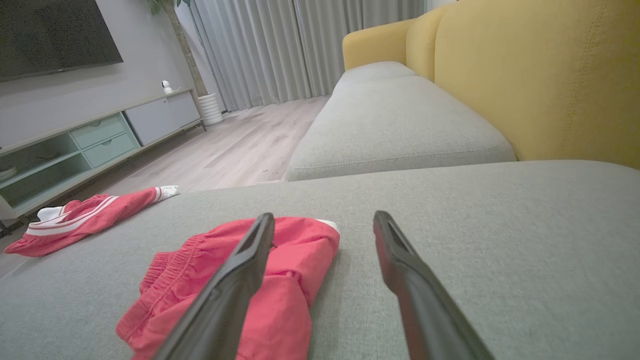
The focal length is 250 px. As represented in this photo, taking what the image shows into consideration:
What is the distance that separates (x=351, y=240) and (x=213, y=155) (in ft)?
6.663

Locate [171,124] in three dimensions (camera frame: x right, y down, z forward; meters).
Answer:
(-1.499, -0.764, 2.443)

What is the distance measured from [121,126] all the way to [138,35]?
126.0 cm

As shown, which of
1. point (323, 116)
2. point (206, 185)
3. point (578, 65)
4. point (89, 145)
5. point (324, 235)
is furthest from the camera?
point (89, 145)

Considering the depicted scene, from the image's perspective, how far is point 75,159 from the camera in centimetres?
170.3

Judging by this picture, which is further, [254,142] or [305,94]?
[305,94]

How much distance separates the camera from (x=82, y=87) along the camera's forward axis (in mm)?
1971

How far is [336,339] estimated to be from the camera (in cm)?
19.5

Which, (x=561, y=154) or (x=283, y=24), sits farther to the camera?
(x=283, y=24)

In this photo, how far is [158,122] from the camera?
2.287 m

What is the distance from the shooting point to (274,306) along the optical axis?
0.179 meters

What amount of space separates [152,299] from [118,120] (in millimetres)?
2395

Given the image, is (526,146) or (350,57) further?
(350,57)

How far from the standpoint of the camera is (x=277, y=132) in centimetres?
226.4

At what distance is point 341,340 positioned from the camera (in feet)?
0.635

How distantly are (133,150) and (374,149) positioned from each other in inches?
89.65

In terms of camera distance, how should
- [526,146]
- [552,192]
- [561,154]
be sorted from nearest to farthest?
[552,192], [561,154], [526,146]

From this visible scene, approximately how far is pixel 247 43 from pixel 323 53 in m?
1.085

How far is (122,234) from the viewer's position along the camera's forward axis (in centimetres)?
41.3

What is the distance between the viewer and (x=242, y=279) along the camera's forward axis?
0.075m

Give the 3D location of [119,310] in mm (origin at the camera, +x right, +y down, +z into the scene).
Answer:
(-223, 122, 265)

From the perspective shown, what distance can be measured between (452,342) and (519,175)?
0.396 m

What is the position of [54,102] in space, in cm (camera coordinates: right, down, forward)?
(-204.8, -75.3, 178.3)
